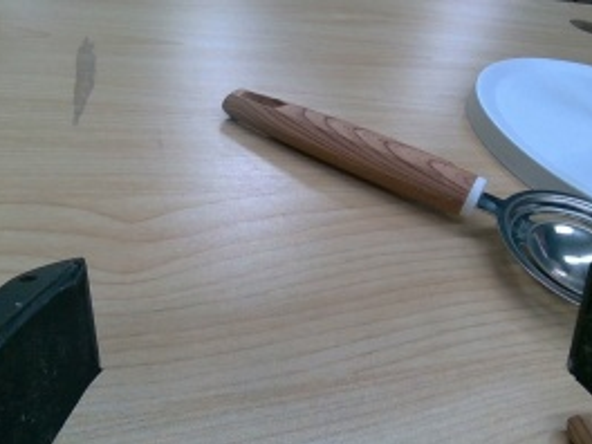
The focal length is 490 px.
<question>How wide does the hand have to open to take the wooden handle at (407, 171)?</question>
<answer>0.7 inches</answer>
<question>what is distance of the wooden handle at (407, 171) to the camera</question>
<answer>7.8 inches</answer>
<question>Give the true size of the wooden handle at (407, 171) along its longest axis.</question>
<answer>4.7 inches</answer>
